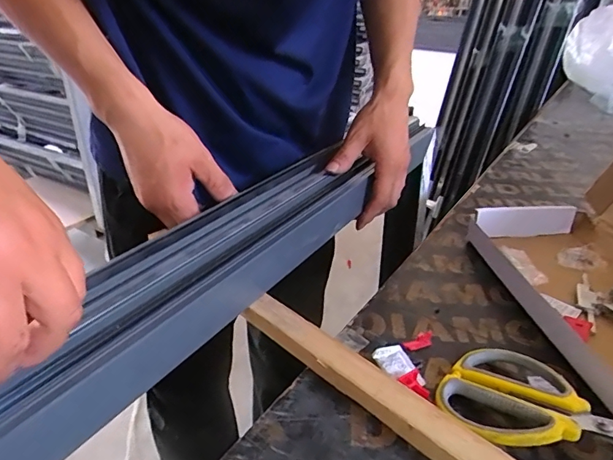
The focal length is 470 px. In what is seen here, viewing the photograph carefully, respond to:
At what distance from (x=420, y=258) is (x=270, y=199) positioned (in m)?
0.173

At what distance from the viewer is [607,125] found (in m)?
1.033

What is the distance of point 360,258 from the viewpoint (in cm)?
191.2

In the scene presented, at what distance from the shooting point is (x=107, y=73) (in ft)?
1.309

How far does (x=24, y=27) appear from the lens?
1.303 feet

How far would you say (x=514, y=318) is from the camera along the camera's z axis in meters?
0.412

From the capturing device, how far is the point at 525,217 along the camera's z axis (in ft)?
1.787

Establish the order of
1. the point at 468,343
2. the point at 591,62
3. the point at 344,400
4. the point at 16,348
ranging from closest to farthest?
the point at 16,348 → the point at 344,400 → the point at 468,343 → the point at 591,62

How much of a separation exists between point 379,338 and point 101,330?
0.212 m

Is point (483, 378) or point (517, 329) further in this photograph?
point (517, 329)

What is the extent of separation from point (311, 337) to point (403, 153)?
28.9 centimetres

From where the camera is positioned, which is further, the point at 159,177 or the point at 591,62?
the point at 591,62

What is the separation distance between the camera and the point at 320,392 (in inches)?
13.24

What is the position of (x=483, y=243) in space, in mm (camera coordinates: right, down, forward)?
(192, 15, 502)

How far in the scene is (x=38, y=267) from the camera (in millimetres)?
233

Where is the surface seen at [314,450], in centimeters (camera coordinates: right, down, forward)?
(0.5, 14.1, 29.8)

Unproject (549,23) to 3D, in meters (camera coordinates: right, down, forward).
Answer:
(0.623, -0.529, 1.189)

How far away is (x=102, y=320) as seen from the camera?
0.302 m

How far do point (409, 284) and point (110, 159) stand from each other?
347 mm

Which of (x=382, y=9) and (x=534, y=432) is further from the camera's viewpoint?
(x=382, y=9)

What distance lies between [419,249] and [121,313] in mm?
316

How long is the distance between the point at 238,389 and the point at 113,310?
0.848 m

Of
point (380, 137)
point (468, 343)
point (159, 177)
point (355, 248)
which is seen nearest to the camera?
point (468, 343)
